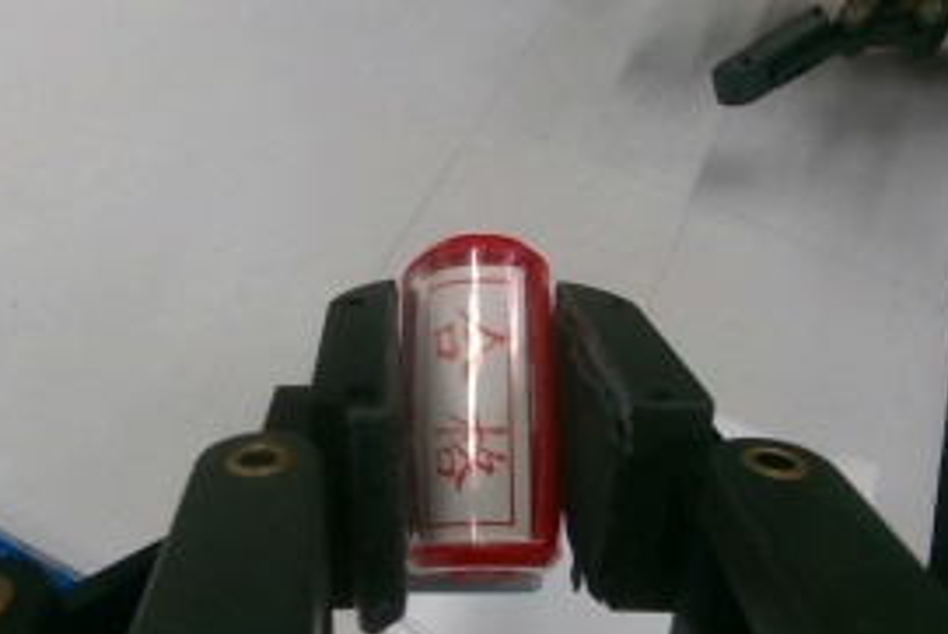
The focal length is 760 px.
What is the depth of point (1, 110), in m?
0.29
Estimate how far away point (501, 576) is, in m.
0.10
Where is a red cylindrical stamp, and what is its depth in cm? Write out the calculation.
Location: (477, 285)
Edge pixels: (473, 236), (486, 572)
Span in the image = √((486 − 473)² + (572 − 236)²) = 336 px
Actual span ≈ 4.7 cm
Distance = focal length × actual span ÷ span in the image = 760 × 4.7 ÷ 336 = 10.6 cm
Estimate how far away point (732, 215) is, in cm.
29.8
